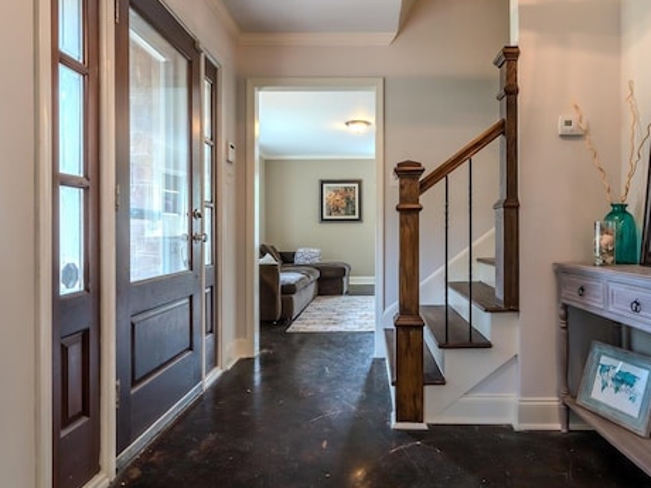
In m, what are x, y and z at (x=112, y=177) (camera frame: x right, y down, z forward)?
(-0.82, -0.26, 1.76)

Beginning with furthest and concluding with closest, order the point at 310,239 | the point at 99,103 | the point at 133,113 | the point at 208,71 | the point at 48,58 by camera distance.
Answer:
1. the point at 310,239
2. the point at 208,71
3. the point at 133,113
4. the point at 99,103
5. the point at 48,58

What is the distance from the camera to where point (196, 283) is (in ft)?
8.49

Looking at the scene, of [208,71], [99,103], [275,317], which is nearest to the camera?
[99,103]

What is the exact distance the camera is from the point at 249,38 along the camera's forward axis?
3277mm

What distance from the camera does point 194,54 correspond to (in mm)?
2559

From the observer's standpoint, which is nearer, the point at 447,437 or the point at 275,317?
the point at 447,437

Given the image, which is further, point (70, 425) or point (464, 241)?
point (464, 241)

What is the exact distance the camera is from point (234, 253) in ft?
10.8

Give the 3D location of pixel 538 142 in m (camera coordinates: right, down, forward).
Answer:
(1.04, -0.50, 2.01)

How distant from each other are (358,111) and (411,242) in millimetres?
3416

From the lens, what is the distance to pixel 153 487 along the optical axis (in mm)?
1716

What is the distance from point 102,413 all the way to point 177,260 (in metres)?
0.89

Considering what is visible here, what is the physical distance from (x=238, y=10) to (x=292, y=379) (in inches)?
96.8

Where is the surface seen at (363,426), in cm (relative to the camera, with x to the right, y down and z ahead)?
(19, 90, 214)

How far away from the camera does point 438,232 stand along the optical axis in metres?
3.14

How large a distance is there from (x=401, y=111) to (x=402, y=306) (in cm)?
167

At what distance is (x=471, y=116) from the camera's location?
310 cm

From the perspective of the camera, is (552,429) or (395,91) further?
(395,91)

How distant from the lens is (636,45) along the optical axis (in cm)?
185

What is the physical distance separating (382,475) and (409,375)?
51cm

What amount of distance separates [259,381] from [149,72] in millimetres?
1887

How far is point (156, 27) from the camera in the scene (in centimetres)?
216
